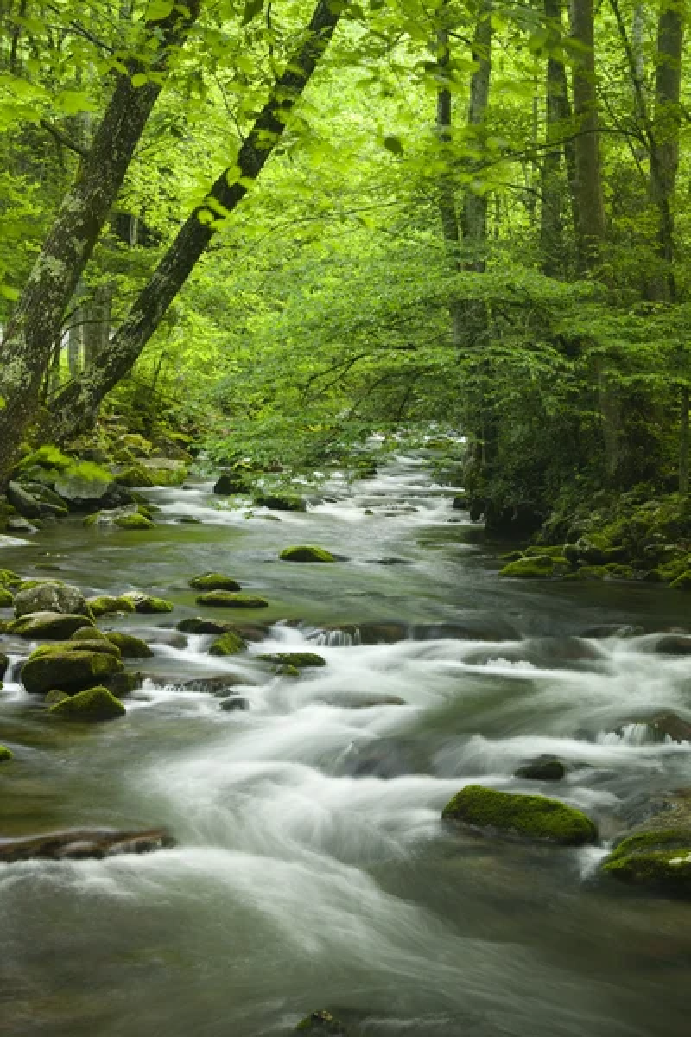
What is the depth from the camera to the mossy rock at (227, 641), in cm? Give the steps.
Edge pixels: (208, 650), (245, 641)
Real size parallel to the image plane: about 37.3 cm
Size in the image = sqrt((245 - 208)^2 + (650 - 641)^2) = 38 px
Focal length: about 940 px
Depth = focal length * real size / size in the image = 940 * 37.3 / 38 = 922.7 cm
